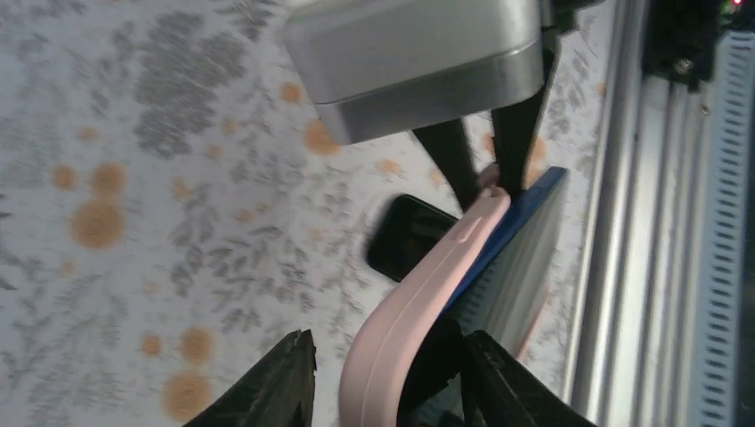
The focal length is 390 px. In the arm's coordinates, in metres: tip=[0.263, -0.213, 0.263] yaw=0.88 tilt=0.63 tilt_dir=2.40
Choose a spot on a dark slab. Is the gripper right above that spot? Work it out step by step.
Dark slab: pixel (401, 236)
Going straight down, the gripper lands at: (386, 351)
Offset right in the picture ≈ 0.021 m
Offset up in the picture ≈ 0.063 m
Picture right, in the arm's axes = (cos(yaw), sin(yaw)) = (cos(0.88), sin(0.88)) = (0.637, 0.771)
Picture up, in the arm's axes = (-sin(yaw), cos(yaw)) = (-0.771, 0.637)
Move = offset right × picture right + offset up × picture up = 0.021 × (0.637, 0.771) + 0.063 × (-0.771, 0.637) = (-0.035, 0.056) m
New position = tip + move = (0.263, -0.213) + (-0.035, 0.056) = (0.228, -0.157) m
Length of the move = √((-0.035)² + 0.056²) = 0.066 m
Lined up (within 0.02 m)? 0.066 ≥ 0.02, so no
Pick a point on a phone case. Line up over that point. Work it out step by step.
Phone case: pixel (427, 294)
Going straight down, the gripper lands at: (386, 351)
Offset right in the picture ≈ 0.009 m
Offset up in the picture ≈ 0.014 m
Picture right, in the arm's axes = (cos(yaw), sin(yaw)) = (cos(0.88), sin(0.88)) = (0.637, 0.771)
Picture up, in the arm's axes = (-sin(yaw), cos(yaw)) = (-0.771, 0.637)
Move = offset right × picture right + offset up × picture up = 0.009 × (0.637, 0.771) + 0.014 × (-0.771, 0.637) = (-0.005, 0.016) m
New position = tip + move = (0.263, -0.213) + (-0.005, 0.016) = (0.258, -0.197) m
Length of the move = √((-0.005)² + 0.016²) = 0.017 m
Lined up already (within 0.02 m)? 0.017 < 0.02, so yes
